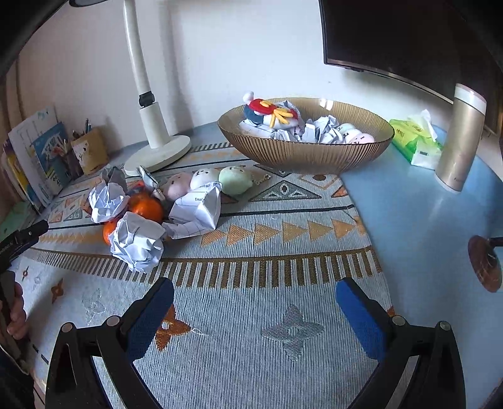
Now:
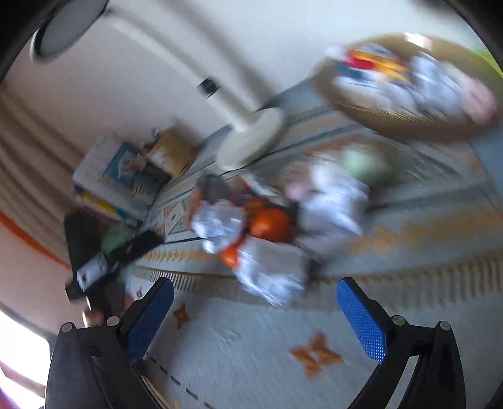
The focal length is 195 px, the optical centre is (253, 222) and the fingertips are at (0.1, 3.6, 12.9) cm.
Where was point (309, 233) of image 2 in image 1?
[174, 221]
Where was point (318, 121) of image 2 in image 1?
[214, 153]
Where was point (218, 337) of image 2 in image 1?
[84, 309]
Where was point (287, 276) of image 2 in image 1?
[147, 241]
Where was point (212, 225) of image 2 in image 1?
[103, 197]
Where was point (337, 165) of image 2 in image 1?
[211, 176]
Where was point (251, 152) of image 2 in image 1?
[153, 164]
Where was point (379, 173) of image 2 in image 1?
[242, 186]
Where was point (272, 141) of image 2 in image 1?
[172, 160]
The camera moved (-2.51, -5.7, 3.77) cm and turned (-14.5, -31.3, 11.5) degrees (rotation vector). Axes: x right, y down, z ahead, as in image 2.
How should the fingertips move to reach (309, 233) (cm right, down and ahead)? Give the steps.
In image 1: (174, 221)
Lens distortion: small
With the camera's turn undone = (174, 221) rotated by (14.5, 31.3, -11.5) degrees = (280, 176)
Shift in y = 176 − 233 = -57 px
Pixels from centre = 176 − 222 = -46 px
Depth = (focal length × move down − pixels from centre × move ahead) ÷ shift = (195 × (-5.7) − (-46) × 3.77) ÷ (-57) = (-1111.5 − (-173.42)) ÷ (-57) = -938.08 ÷ (-57) = 16.5 cm
Right of the camera ≈ 4.9 cm
Down from the camera ≈ 1.0 cm
From the fingertips = (right, down, depth) − fingertips = (4.9, 1.0, 16.5) − (0.1, 3.6, 12.9) = (4.8, -2.6, 3.6) cm
If I closed now, would that point be between the fingertips? no
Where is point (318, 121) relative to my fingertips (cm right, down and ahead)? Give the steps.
In image 1: (214, 153)
Lens distortion: too large to triangulate
Estimated depth ≈ 25.6 cm
Right of the camera ≈ 10.0 cm
Down from the camera ≈ -15.3 cm
From the fingertips = (right, down, depth) − fingertips = (10.0, -15.3, 25.6) − (0.1, 3.6, 12.9) = (9.9, -18.9, 12.7) cm
If I closed now, would that point be between the fingertips? no
